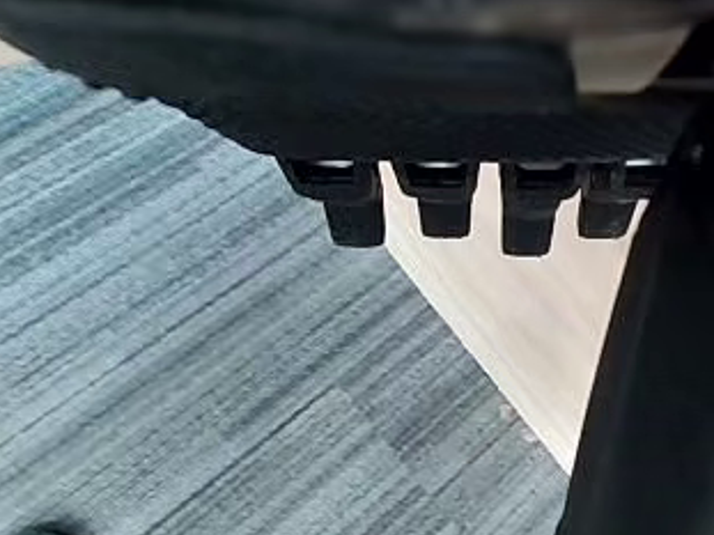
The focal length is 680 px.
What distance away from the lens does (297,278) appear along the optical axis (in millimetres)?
645

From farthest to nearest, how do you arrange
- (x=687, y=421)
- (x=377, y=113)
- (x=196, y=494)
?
(x=196, y=494) → (x=377, y=113) → (x=687, y=421)

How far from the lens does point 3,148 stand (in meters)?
0.63

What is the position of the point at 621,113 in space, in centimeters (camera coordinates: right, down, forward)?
(2.5, -1.5, 6.4)

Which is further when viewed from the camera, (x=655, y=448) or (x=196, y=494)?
(x=196, y=494)

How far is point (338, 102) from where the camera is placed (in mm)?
67

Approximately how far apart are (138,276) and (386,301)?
8.24 inches

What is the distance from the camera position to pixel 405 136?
0.08m

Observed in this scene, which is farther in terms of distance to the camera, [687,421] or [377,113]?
[377,113]

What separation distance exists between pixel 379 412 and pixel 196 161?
0.27 metres

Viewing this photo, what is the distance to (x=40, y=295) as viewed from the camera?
0.61 m

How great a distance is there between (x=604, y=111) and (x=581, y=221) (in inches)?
2.95

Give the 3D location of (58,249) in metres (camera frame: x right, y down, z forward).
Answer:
(-0.235, -0.011, 0.618)

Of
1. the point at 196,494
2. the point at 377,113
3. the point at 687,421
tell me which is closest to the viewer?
the point at 687,421

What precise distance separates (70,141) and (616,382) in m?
0.65

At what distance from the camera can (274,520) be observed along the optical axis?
0.59m

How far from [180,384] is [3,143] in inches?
9.33

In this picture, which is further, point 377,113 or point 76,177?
point 76,177

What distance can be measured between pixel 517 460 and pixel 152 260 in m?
0.37

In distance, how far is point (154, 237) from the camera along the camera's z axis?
633mm

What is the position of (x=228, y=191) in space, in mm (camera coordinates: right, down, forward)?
(-110, -65, 654)

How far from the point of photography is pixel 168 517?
0.57 meters

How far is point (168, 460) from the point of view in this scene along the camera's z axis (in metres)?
0.59
